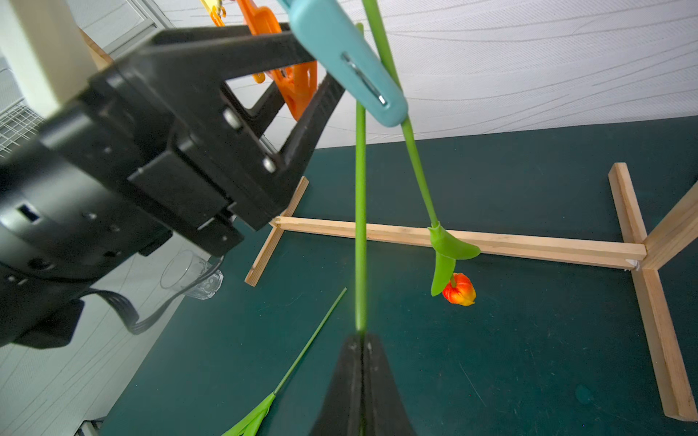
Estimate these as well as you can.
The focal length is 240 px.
With the spot at [259, 205] as zero, what's the depth of the spot at [493, 213]? Use a full sentence. Answer: Along the optical axis, the spot at [493, 213] is offset behind the spot at [259, 205] by 28.8 cm.
From this vantage point, how far off is the spot at [151, 411]? Use a full sentence. Answer: Seen from the camera, the spot at [151, 411] lies at a depth of 44.9 cm.
Measure the spot at [151, 411] to the spot at [259, 205], straight line. Use a full sentence. Answer: Measured point to point, the spot at [151, 411] and the spot at [259, 205] are 58.3 cm apart.
I need to know which of the spot at [419, 306] and the spot at [513, 176] is farther from the camera. Use a full sentence. Answer: Between the spot at [419, 306] and the spot at [513, 176], the one lying at greater depth is the spot at [513, 176].
Please report the distance between the lens and the spot at [193, 419]. Use a full sentence. Answer: From the viewpoint of this photo, the spot at [193, 419] is 40.5 cm away.
How far away from the viewer does the spot at [339, 338] sit? Use a full sentence. Answer: The z-distance from the camera to the spot at [339, 338] is 38.5 cm.
The spot at [493, 213] is how far from the spot at [339, 338]? Use a full sentence. Answer: The vector from the spot at [339, 338] to the spot at [493, 213] has a length of 31.2 cm.
